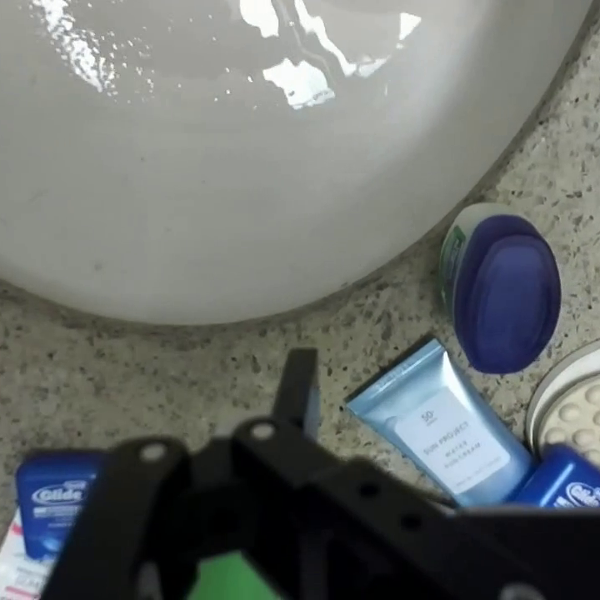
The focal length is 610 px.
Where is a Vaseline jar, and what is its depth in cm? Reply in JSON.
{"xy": [507, 292], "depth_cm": 20.2}
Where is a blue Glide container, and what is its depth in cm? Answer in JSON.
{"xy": [582, 487], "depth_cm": 27.0}
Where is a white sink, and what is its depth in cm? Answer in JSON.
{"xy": [161, 209], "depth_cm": 24.8}
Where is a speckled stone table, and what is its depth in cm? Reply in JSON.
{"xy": [161, 392], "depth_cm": 27.6}
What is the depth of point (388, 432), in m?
0.276
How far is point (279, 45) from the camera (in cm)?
22.4
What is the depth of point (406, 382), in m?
0.267
